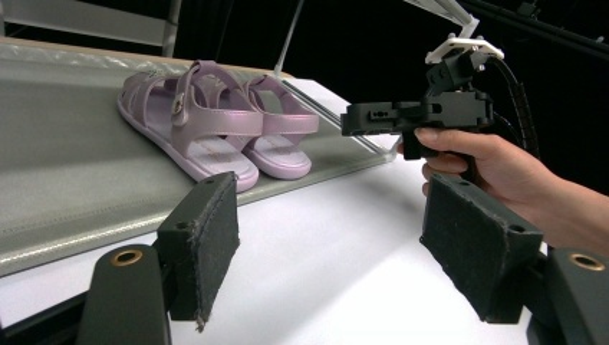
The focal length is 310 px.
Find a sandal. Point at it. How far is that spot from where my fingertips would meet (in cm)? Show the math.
Where the fingertips would meet: at (331, 193), depth ≈ 11.4 cm
Sandal: at (193, 122), depth ≈ 21.7 cm
Forward = object depth − fingertip depth = 21.7 − 11.4 = 10.3 cm
Right of the fingertips ≈ -8.7 cm
Down from the fingertips ≈ -4.2 cm
Total distance = √(forward² + right² + down²) = √(10.3² + (-8.7)² + (-4.2)²) = 14.1 cm
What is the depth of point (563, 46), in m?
0.98
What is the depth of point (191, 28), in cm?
165.8
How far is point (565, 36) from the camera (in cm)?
96.9
